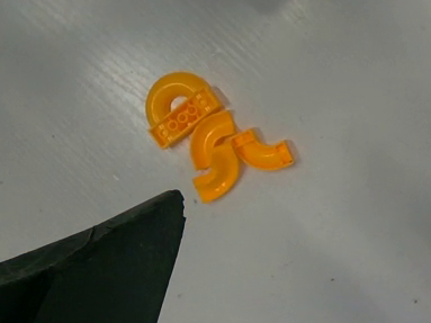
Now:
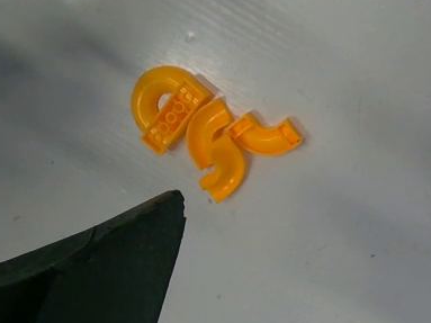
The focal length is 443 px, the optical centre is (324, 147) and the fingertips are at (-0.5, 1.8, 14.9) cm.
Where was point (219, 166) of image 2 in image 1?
[214, 170]
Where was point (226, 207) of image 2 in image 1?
[210, 209]
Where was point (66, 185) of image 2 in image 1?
[61, 160]
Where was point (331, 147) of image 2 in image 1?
[318, 173]
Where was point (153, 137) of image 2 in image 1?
[160, 132]
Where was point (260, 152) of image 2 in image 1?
[254, 165]
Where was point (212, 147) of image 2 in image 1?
[212, 152]
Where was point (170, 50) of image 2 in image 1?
[196, 59]
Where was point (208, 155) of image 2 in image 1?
[207, 158]
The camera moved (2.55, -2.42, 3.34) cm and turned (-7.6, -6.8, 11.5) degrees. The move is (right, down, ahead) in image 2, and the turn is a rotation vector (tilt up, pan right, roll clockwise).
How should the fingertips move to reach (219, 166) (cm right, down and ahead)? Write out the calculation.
Match in image 1: (214, 170)
Lens distortion: small
Corrected for the turn = (214, 170) rotated by (7.6, 6.8, -11.5) degrees = (269, 127)
Parallax in x = 269 - 219 = 50 px
Pixels from centre = 269 - 324 = -55 px
Depth = (focal length * move right - pixels from centre * move ahead) / parallax = (443 * 2.55 - (-55) * 3.34) / 50 = (1129.65 - (-183.7)) / 50 = 1313.35 / 50 = 26.3 cm
Right of the camera = (x - centre x) * depth / focal length = (219 - 324) * 26.3 / 443 = -6.2 cm
Down from the camera = (y - centre y) * depth / focal length = (166 - 147) * 26.3 / 443 = 1.1 cm
Offset = (right, down, depth) - fingertips = (-6.2, 1.1, 26.3) - (-0.5, 1.8, 14.9) = (-5.7, -0.7, 11.4) cm
Between the fingers? no
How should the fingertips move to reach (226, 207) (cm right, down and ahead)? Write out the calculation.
Match in image 1: (210, 209)
Lens distortion: small
Corrected for the turn = (210, 209) rotated by (7.6, 6.8, -11.5) degrees = (274, 165)
Parallax in x = 274 - 226 = 48 px
Pixels from centre = 274 - 324 = -50 px
Depth = (focal length * move right - pixels from centre * move ahead) / parallax = (443 * 2.55 - (-50) * 3.34) / 48 = (1129.65 - (-167)) / 48 = 1296.65 / 48 = 27.0 cm
Right of the camera = (x - centre x) * depth / focal length = (226 - 324) * 27.0 / 443 = -6.0 cm
Down from the camera = (y - centre y) * depth / focal length = (207 - 147) * 27.0 / 443 = 3.7 cm
Offset = (right, down, depth) - fingertips = (-6.0, 3.7, 27.0) - (-0.5, 1.8, 14.9) = (-5.5, 1.9, 12.1) cm
Between the fingers? no
